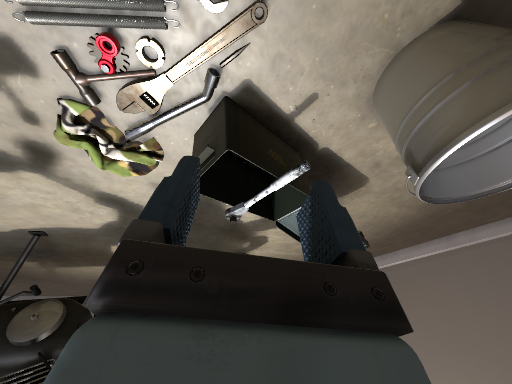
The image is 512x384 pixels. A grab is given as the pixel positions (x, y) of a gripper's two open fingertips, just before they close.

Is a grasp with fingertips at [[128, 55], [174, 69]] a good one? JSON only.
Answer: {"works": false, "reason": "blocked"}

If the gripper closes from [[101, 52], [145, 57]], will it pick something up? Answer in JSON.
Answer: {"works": false, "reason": "finger_hits_object"}

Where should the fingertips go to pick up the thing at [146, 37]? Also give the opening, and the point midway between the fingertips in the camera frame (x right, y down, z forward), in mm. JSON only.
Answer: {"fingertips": [[130, 47], [170, 55]], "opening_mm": 65, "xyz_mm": [-189, -253, 348]}

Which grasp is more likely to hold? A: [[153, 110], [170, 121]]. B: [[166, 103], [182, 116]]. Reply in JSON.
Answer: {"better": "B", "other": "blocked"}

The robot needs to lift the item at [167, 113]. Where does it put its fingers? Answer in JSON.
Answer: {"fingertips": [[167, 102], [182, 117]]}

